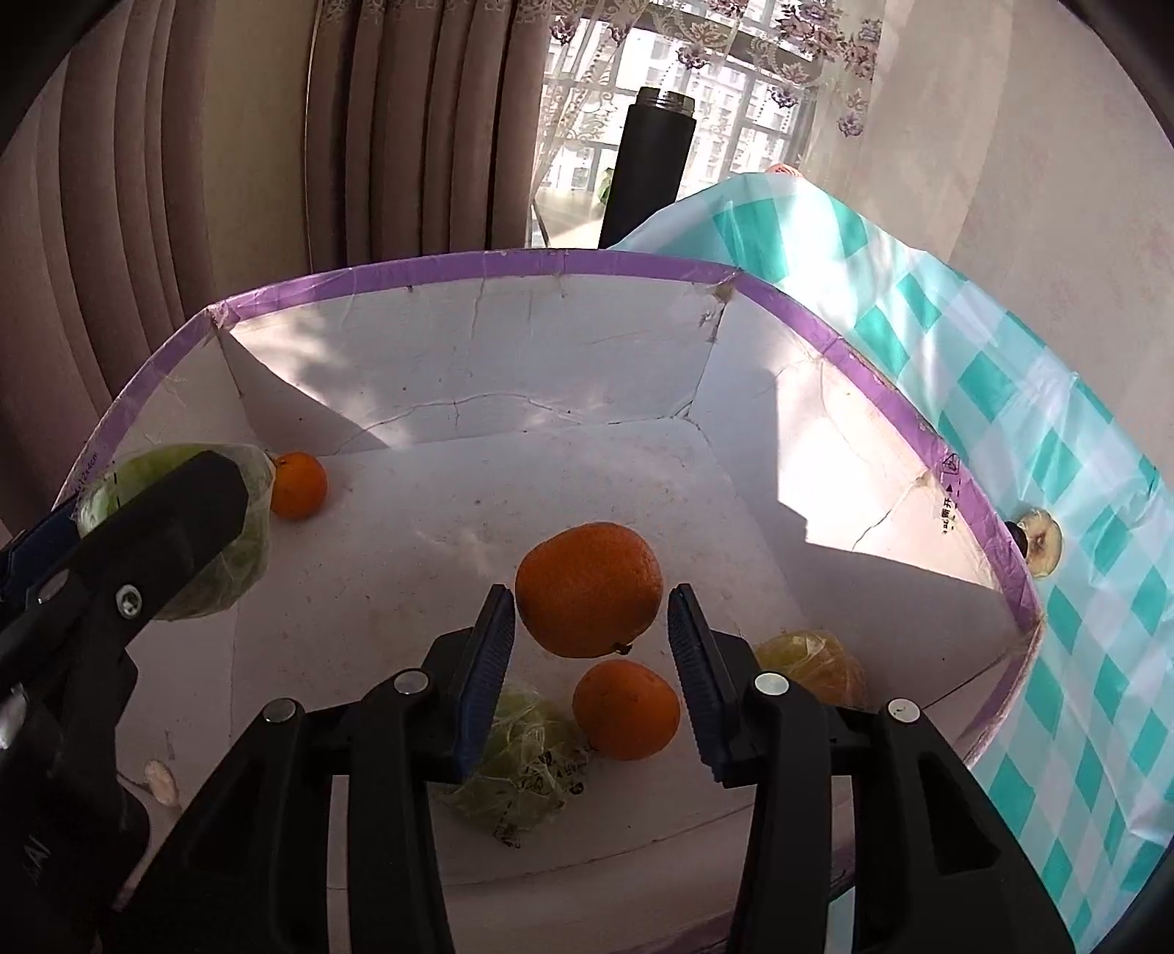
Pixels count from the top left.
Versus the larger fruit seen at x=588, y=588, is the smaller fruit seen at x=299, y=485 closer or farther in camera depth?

farther

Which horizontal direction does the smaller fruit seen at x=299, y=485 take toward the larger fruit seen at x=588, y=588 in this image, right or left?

right

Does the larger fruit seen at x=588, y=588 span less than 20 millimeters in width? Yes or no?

no

